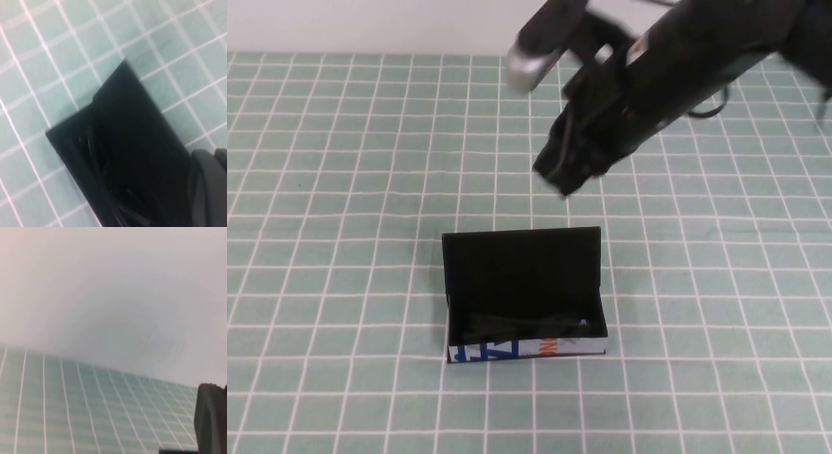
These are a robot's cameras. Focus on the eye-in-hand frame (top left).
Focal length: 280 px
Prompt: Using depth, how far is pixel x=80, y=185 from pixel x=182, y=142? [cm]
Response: Somewhere around 12.8 centimetres.

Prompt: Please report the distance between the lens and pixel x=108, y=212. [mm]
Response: It's about 292 millimetres away.

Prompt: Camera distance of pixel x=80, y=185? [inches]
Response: The camera is 12.3 inches from pixel x=80, y=185.

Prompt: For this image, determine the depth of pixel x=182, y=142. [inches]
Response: Looks like 13.2 inches.

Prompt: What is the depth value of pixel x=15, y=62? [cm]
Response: The depth is 35.3 centimetres.

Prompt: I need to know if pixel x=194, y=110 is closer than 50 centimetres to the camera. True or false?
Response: true

